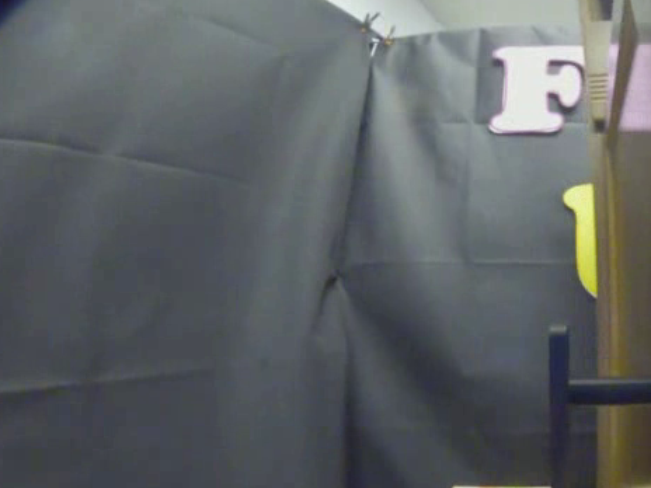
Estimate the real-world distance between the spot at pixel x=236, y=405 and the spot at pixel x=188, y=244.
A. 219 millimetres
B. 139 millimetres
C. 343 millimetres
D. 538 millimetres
C.
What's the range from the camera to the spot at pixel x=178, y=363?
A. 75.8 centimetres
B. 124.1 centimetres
A.
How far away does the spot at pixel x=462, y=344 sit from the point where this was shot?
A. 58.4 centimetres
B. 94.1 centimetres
B.
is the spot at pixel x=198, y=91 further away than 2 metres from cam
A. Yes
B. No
B.
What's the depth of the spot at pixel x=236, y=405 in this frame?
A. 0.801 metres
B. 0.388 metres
A.
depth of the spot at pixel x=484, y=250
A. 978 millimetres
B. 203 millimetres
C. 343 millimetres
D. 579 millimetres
A.
